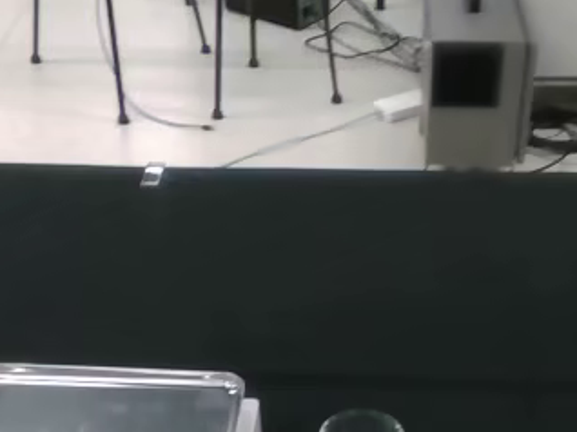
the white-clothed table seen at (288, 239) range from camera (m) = White-clothed table not found.
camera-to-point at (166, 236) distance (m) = 1.0
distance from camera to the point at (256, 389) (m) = 0.8
